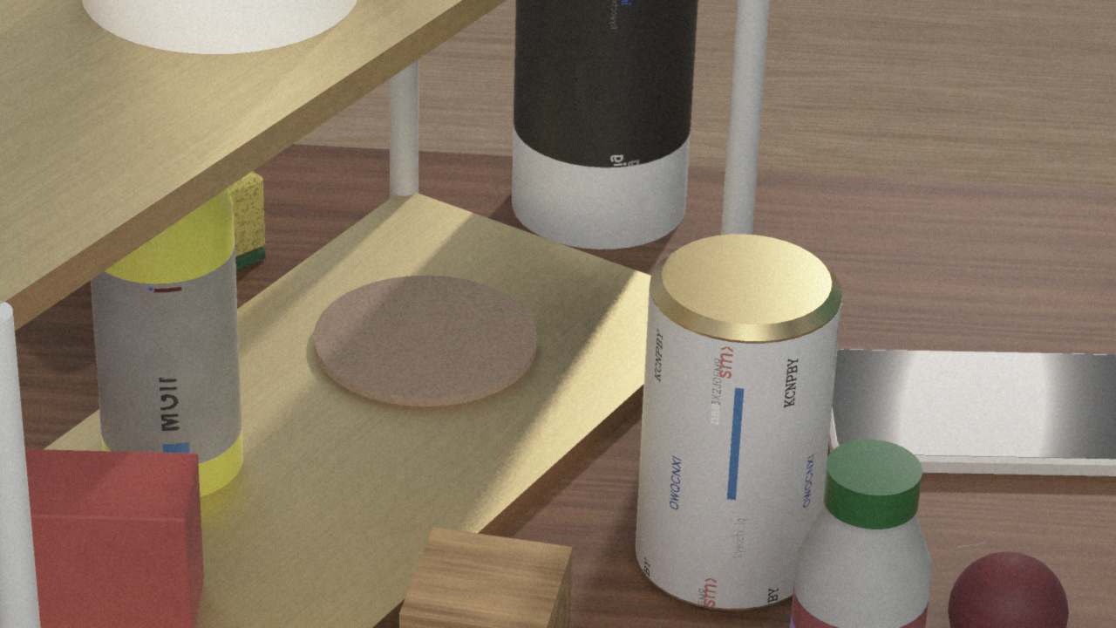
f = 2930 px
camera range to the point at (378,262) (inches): 47.7
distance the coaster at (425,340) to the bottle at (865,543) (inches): 11.5
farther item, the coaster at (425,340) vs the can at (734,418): coaster
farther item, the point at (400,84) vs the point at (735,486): point at (400,84)
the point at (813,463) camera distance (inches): 40.0
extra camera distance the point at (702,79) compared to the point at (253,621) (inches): 75.8
